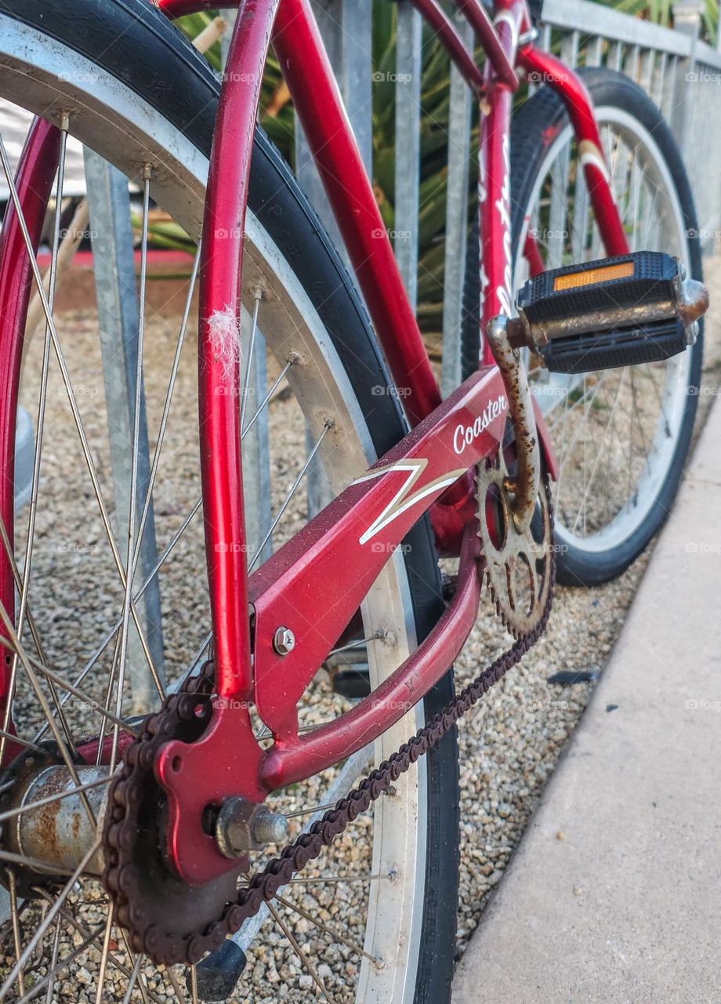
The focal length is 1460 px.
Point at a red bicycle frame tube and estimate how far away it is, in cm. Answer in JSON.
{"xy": [585, 142], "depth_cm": 169.3}
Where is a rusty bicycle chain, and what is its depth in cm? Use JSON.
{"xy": [300, 847], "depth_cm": 100.3}
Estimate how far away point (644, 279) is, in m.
1.153
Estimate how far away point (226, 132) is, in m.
0.986
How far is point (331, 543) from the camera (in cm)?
105.1
